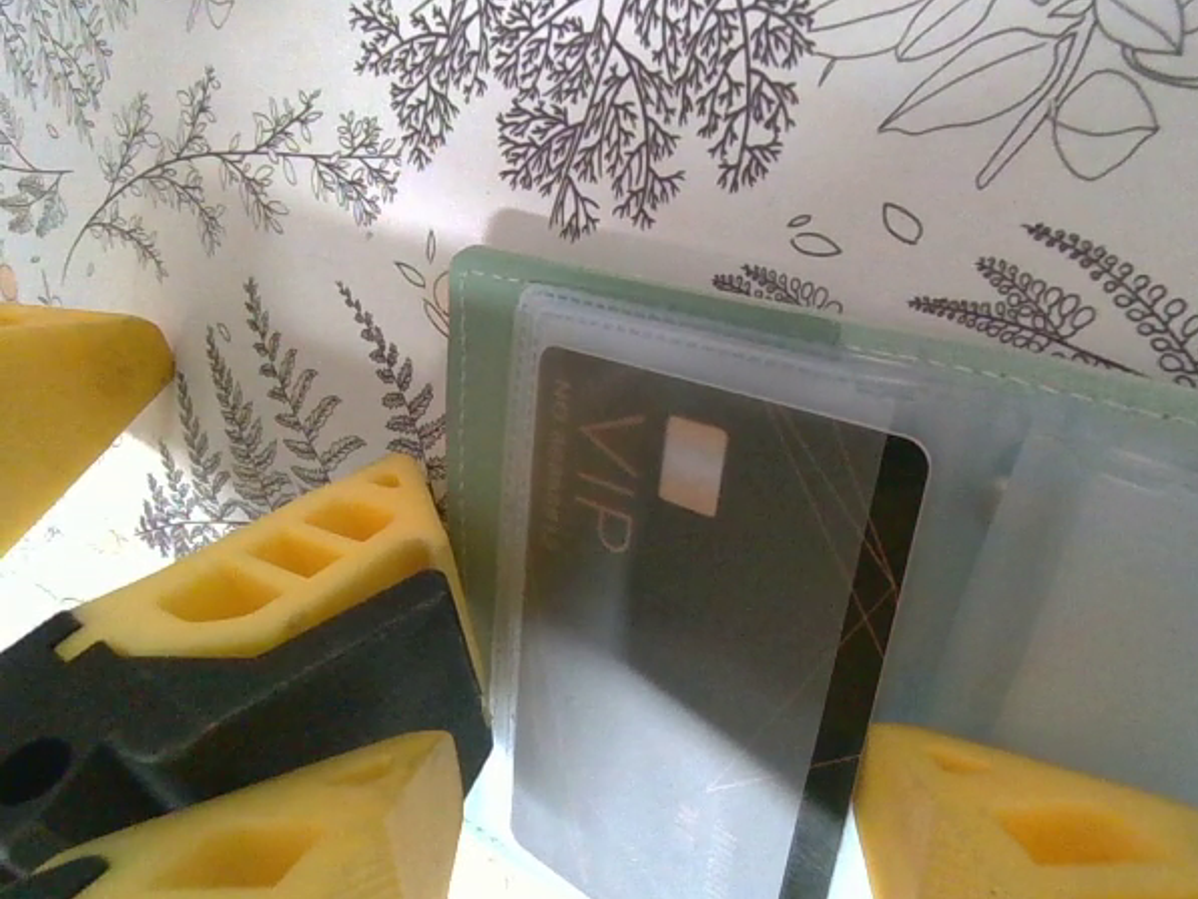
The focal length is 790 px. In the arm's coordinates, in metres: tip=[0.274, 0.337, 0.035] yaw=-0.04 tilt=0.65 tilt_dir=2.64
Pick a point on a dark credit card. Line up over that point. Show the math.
Dark credit card: at (719, 536)
Spot straight below the gripper: (711, 719)
Gap right in the picture ≈ 0.002 m
Gap up in the picture ≈ 0.025 m
Picture right, in the arm's axes = (cos(yaw), sin(yaw)) = (cos(-0.04), sin(-0.04)) = (0.999, -0.040)
Picture up, in the arm's axes = (-sin(yaw), cos(yaw)) = (0.040, 0.999)
Move = gap right × picture right + gap up × picture up = 0.002 × (0.999, -0.040) + 0.025 × (0.040, 0.999) = (0.003, 0.025) m
Target = tip + move = (0.274, 0.337) + (0.003, 0.025) = (0.277, 0.362) m
Length of the move = √(0.003² + 0.025²) = 0.025 m
Lined up already (within 0.02 m)? 0.025 ≥ 0.02, so no
